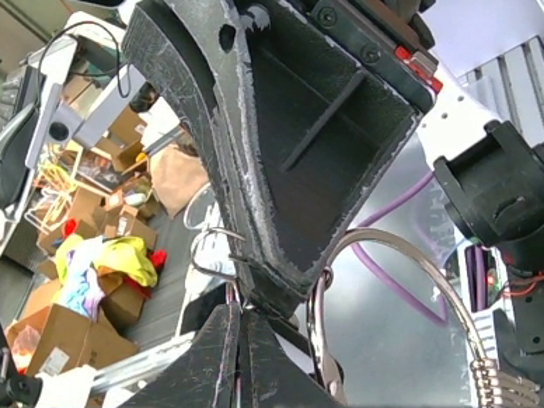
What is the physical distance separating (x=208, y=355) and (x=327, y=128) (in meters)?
0.093

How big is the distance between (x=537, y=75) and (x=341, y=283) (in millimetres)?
324

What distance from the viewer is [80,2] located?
21.5cm

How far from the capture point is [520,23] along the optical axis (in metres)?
0.677

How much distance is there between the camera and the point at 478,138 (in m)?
0.430

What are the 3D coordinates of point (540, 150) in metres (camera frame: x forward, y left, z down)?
(0.411, -0.195, -0.038)

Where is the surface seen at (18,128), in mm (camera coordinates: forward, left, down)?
(499, 232, -69)

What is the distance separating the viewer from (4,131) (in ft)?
1.657

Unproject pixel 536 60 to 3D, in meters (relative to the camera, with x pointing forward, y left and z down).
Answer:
(0.660, -0.304, -0.164)

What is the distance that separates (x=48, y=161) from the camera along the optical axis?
146.18 inches

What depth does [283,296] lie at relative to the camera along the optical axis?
14.0cm

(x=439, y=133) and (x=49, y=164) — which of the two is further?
(x=49, y=164)

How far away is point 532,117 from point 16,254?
11.751 feet

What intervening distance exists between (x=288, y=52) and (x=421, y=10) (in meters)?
0.135

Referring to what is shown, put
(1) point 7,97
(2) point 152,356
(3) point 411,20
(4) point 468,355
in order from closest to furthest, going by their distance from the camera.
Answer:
(3) point 411,20 < (4) point 468,355 < (1) point 7,97 < (2) point 152,356

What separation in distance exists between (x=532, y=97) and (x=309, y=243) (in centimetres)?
57.5

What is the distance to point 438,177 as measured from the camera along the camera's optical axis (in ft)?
1.435

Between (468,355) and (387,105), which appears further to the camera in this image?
(468,355)

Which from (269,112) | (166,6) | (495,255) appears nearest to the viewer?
(269,112)

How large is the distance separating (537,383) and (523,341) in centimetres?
3.8

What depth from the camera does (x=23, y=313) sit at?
3172 mm

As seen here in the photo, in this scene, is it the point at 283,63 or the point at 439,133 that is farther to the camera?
the point at 439,133

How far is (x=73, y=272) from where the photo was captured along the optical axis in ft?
8.539
